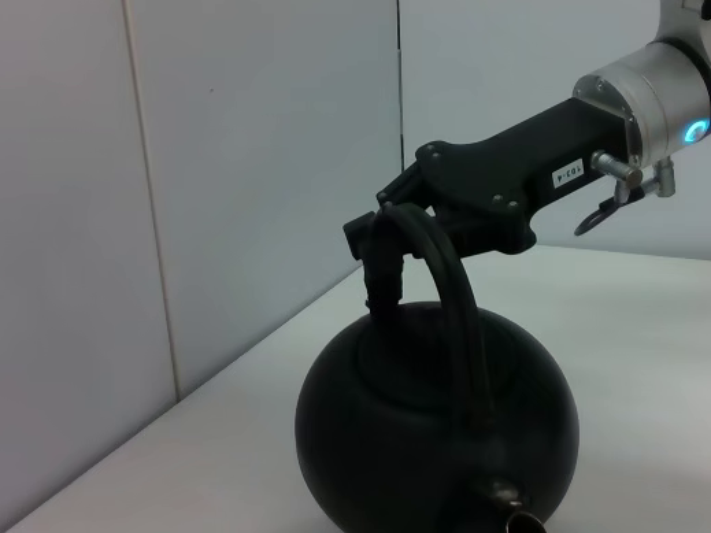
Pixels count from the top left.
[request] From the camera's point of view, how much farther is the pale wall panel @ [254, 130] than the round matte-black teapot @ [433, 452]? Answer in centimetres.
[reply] Along the optical axis, the pale wall panel @ [254, 130] is offset behind the round matte-black teapot @ [433, 452] by 31.7 cm.
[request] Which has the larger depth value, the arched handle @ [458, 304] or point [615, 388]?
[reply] Out of the arched handle @ [458, 304] and point [615, 388], the one further from the camera is point [615, 388].
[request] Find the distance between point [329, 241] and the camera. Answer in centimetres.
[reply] Point [329, 241] has a depth from the camera of 79.5 cm.
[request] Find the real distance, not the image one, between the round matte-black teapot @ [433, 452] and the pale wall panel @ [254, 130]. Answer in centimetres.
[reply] The 3D distance between the round matte-black teapot @ [433, 452] and the pale wall panel @ [254, 130] comes to 38.2 cm.
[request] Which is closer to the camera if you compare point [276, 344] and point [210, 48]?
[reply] Between point [276, 344] and point [210, 48], the one that comes first in depth is point [210, 48].
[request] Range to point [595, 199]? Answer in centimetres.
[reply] Point [595, 199] lies at roughly 84.8 cm from the camera.
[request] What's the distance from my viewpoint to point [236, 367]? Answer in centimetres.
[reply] Judging by eye, point [236, 367] is 65.8 cm from the camera.
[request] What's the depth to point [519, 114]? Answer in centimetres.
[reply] Along the camera's viewing axis, point [519, 114] is 84.8 cm out.
